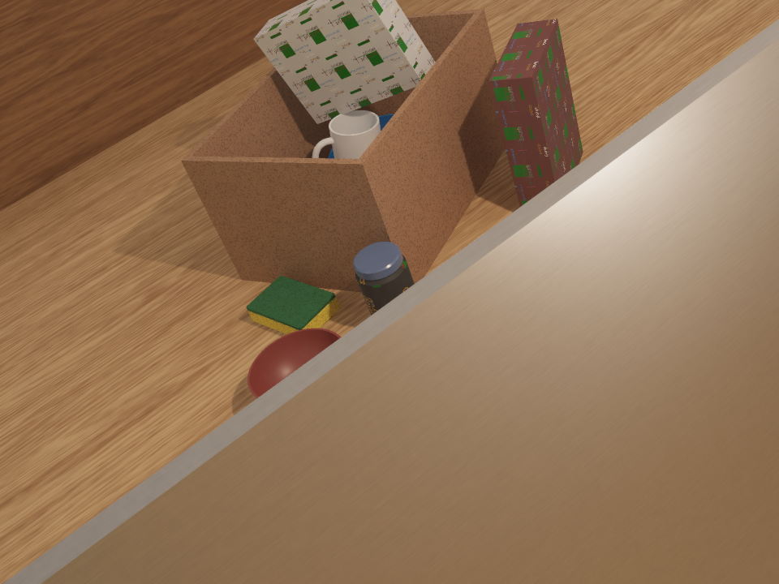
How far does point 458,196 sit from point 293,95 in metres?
0.327

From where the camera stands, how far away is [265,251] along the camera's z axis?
52.77 inches

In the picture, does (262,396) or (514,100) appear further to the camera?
(514,100)

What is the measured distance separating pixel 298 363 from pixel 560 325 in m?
0.551

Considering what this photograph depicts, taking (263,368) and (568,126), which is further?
(568,126)

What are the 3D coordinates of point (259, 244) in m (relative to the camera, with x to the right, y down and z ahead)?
(-0.188, -0.068, 1.337)

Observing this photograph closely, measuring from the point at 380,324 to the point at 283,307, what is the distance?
2.231 ft

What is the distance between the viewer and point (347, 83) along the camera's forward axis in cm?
136.0

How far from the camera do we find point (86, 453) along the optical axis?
1.214 meters

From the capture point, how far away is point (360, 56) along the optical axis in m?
1.314

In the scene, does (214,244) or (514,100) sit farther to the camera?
(214,244)

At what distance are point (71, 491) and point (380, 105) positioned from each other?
0.803 metres

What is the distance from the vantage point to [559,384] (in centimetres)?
74.9

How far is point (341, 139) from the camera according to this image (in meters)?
1.364

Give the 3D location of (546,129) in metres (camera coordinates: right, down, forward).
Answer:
(0.209, -0.216, 1.232)

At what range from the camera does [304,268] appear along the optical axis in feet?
4.352

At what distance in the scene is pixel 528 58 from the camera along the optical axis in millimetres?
1211
